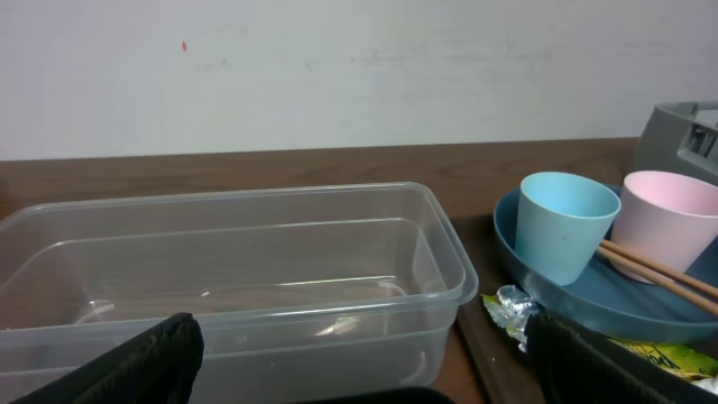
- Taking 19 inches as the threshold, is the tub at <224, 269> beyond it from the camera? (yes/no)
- No
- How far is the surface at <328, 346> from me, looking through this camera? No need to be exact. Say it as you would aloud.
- Eight inches
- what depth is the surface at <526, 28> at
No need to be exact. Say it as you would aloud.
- Twenty-one inches
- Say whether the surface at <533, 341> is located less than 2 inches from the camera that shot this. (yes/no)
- No
